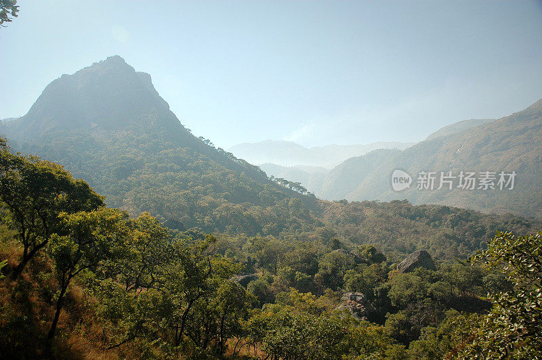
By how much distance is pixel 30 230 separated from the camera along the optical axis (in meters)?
10.8

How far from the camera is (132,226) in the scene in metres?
15.0

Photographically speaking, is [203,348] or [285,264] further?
[285,264]

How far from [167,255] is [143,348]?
3.70 m

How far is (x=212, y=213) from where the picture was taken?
257 feet

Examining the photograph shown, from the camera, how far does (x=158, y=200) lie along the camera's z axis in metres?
73.9

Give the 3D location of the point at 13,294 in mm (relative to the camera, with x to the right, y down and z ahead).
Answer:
(-9511, 4237, 8500)

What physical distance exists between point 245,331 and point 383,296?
26771 mm

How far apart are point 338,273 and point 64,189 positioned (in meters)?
35.1

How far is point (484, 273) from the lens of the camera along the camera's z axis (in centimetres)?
3131

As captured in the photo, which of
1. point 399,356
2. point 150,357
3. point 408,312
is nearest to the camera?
point 150,357

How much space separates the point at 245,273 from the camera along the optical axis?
4112 centimetres

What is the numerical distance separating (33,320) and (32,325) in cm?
54

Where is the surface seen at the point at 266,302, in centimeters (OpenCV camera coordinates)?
(-57, 1595, 2989)

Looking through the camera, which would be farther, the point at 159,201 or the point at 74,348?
the point at 159,201

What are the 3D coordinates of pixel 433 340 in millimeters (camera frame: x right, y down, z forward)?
(11062, 10878, 15641)

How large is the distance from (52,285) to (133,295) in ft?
12.8

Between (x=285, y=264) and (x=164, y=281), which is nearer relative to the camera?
(x=164, y=281)

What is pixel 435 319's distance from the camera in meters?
25.1

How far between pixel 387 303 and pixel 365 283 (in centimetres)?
352

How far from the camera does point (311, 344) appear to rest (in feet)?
32.4

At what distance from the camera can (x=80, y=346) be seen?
7977 mm

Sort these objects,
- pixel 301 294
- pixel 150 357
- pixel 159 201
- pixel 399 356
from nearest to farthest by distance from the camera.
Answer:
pixel 150 357 → pixel 399 356 → pixel 301 294 → pixel 159 201
